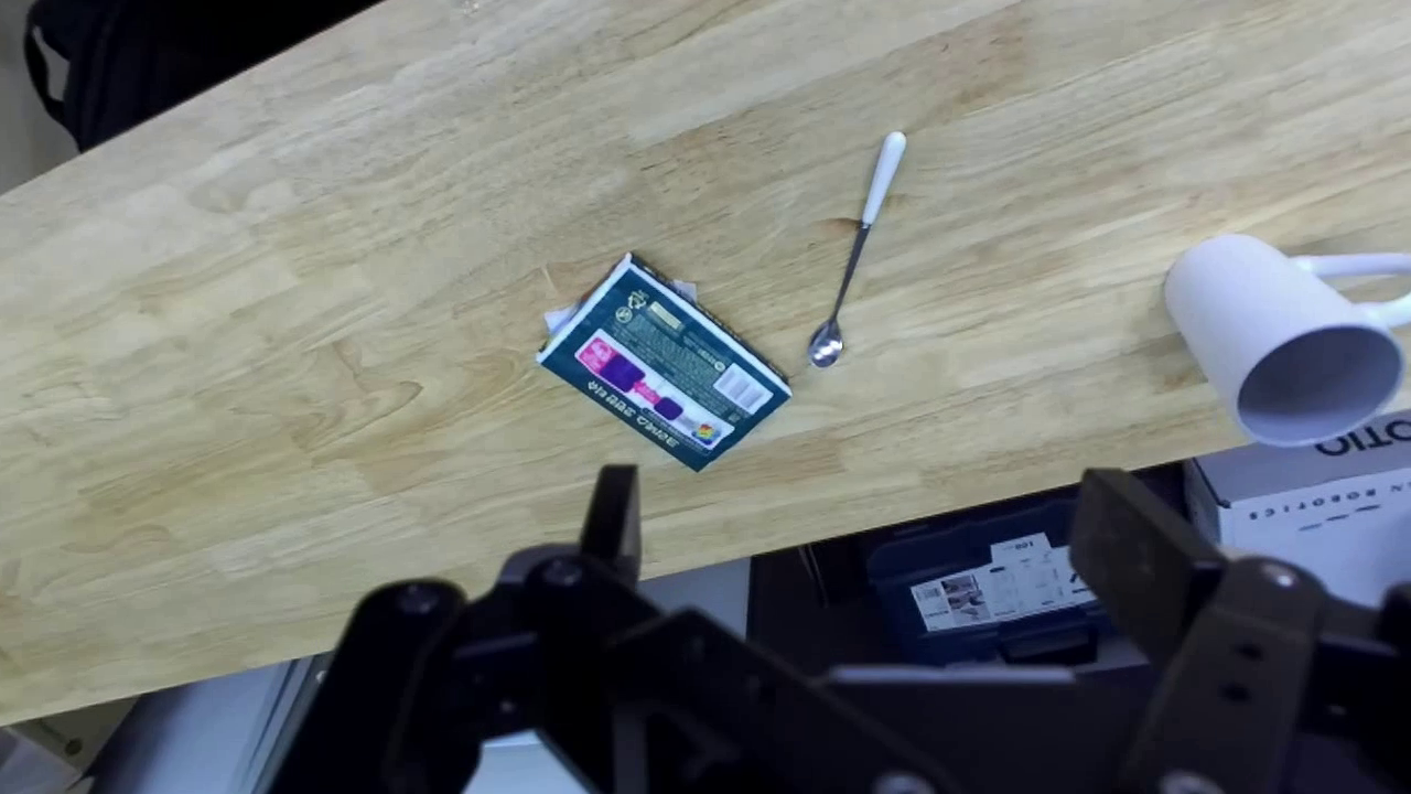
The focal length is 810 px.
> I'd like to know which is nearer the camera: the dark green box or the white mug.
white mug
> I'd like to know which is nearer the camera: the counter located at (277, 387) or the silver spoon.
silver spoon
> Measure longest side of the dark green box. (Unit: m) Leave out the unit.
0.16
